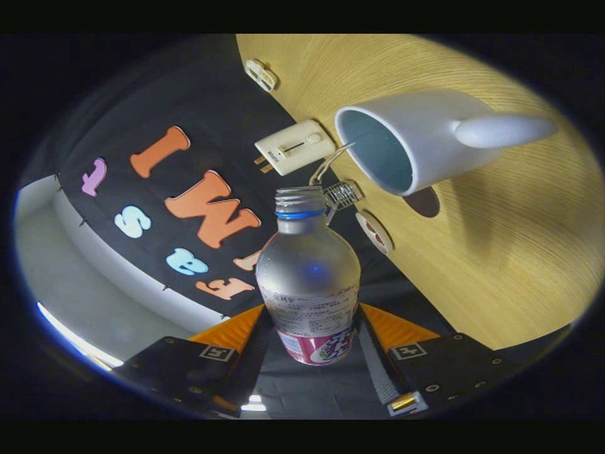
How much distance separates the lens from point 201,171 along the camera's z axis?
0.737 metres

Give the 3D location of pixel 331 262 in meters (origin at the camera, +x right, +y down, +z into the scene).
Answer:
(0.015, 0.020, 0.100)

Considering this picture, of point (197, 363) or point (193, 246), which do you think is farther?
point (193, 246)

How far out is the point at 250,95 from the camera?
0.596 m

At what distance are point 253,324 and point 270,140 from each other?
1.374ft

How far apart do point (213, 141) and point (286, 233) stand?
763 millimetres

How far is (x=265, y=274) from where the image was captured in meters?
0.105

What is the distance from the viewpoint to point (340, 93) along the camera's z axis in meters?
0.224

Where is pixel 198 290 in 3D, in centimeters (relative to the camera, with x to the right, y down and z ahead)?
(-69.3, 47.1, 118.2)

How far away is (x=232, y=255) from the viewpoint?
1.056 metres

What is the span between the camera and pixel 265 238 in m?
1.036

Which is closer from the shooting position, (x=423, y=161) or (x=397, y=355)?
(x=397, y=355)

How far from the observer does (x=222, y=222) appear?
91.7 cm

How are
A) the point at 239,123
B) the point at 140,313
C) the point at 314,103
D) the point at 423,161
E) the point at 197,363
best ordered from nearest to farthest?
the point at 197,363, the point at 423,161, the point at 314,103, the point at 239,123, the point at 140,313

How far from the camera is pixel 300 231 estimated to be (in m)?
0.104

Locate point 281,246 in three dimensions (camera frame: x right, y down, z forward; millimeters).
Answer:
(-11, 11, 105)

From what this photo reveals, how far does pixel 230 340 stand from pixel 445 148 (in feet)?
0.535

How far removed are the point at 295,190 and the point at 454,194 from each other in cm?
18.0

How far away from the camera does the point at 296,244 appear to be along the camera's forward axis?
10.3 cm

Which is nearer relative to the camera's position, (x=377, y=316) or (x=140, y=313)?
(x=377, y=316)

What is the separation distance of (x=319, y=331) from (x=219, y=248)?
3.292ft

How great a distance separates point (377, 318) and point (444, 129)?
13.1cm

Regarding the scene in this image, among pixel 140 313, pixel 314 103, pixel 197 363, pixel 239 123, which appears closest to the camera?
pixel 197 363
